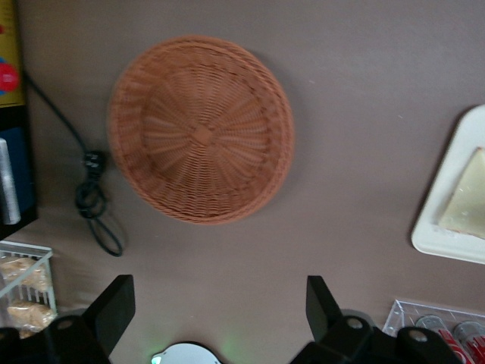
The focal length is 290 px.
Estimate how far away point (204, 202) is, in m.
0.53
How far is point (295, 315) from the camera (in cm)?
63.1
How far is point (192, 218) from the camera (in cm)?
50.6
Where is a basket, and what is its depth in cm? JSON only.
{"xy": [202, 134], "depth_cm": 49.3}
